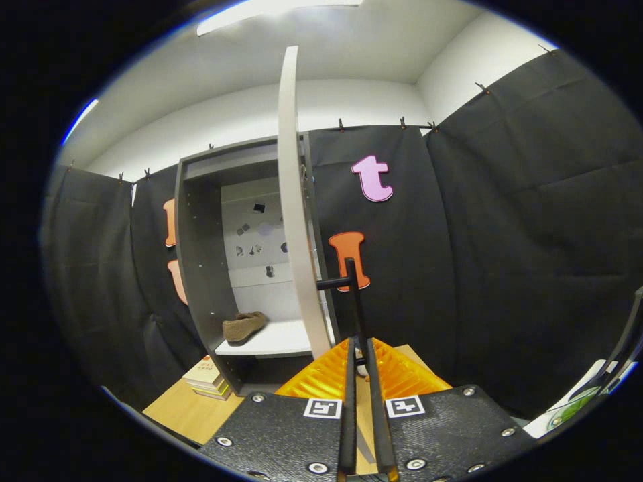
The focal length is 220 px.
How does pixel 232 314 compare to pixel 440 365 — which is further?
pixel 440 365

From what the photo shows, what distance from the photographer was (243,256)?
0.759 m

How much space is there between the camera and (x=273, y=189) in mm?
791

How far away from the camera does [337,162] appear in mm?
978

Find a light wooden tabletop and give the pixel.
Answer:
[188, 411]

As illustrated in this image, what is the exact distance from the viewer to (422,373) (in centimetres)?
7.8

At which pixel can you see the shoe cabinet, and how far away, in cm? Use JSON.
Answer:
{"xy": [202, 267], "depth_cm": 56.2}

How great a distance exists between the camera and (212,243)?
66.3 centimetres

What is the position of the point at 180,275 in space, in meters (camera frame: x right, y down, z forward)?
(-0.714, 0.184, 0.918)

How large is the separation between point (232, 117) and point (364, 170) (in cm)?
90.0

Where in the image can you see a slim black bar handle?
(353, 285)

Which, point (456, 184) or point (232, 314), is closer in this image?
point (232, 314)

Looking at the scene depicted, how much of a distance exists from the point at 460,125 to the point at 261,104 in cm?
112.3

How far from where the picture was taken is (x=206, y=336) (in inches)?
18.38

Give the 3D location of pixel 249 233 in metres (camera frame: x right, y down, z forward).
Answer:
(-0.262, -0.032, 0.770)

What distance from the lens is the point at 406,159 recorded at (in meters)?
0.970

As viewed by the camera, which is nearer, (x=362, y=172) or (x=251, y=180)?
(x=251, y=180)

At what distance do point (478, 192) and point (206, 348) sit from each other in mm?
1176

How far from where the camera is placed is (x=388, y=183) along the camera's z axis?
962 mm

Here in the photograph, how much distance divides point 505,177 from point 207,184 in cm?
109.6
